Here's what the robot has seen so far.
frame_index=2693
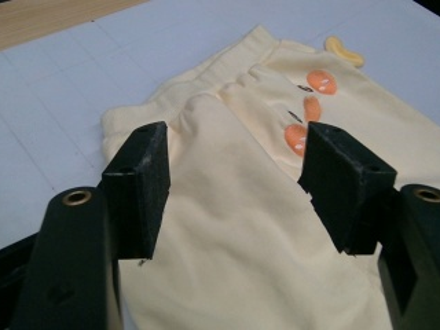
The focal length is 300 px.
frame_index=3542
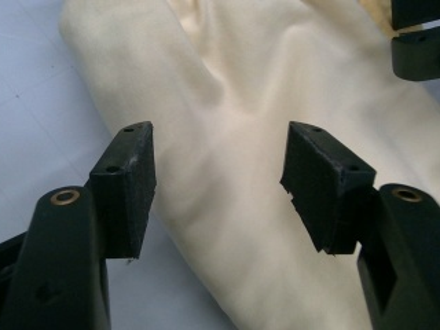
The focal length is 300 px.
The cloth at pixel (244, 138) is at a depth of 14.5 centimeters.
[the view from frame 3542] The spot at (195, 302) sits 13.1 centimeters from the camera.
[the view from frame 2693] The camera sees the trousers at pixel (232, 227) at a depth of 20.5 centimeters.
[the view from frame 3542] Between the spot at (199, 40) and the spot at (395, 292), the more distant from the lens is the spot at (199, 40).
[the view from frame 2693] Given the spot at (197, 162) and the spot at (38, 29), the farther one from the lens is the spot at (38, 29).
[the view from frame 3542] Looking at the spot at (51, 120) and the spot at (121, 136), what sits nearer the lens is the spot at (121, 136).
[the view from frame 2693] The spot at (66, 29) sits 29.4 centimeters from the camera.
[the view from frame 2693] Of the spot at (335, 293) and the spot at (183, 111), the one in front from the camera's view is the spot at (335, 293).
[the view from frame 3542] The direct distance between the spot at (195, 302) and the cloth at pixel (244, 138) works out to 7.8 centimeters.
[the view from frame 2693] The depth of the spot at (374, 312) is 19.0 centimeters.
